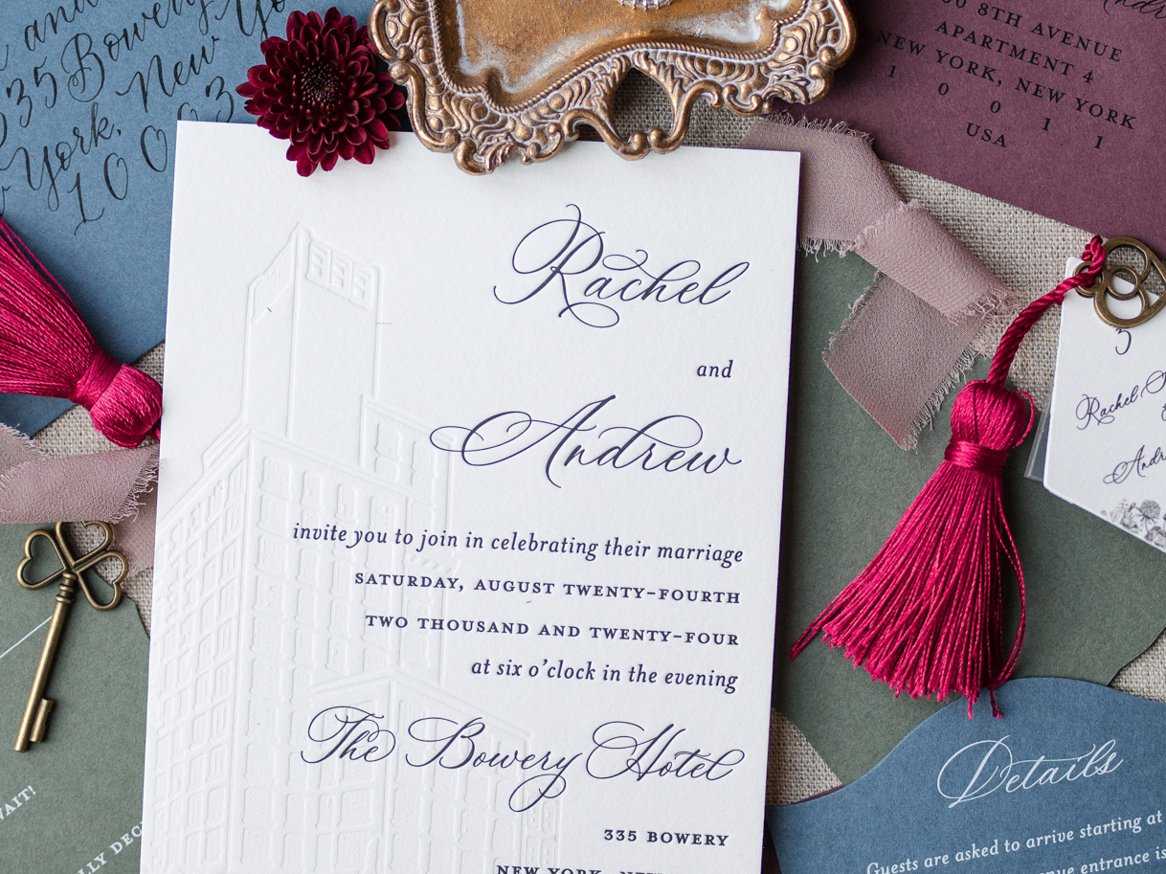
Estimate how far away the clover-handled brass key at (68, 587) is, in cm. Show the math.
Edge pixels: (43, 526), (42, 742)
Physical span ≈ 4.5 cm
Apparent span = √((43 - 42)² + (742 - 526)²) = 216 px
Focal length ≈ 2380 px
Depth = focal length × physical span / apparent span = 2380 × 4.5 / 216 = 49.6 cm
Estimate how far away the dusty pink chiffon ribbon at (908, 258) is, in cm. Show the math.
Edge pixels: (742, 134), (967, 371)
Physical span ≈ 6.7 cm
Apparent span = √((967 - 742)² + (371 - 134)²) = 327 px
Depth = focal length × physical span / apparent span = 2380 × 6.7 / 327 = 48.8 cm
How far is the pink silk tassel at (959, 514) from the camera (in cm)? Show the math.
Edge pixels: (1100, 238), (832, 647)
Physical span ≈ 10.0 cm
Apparent span = √((1100 - 832)² + (647 - 238)²) = 489 px
Depth = focal length × physical span / apparent span = 2380 × 10.0 / 489 = 48.7 cm
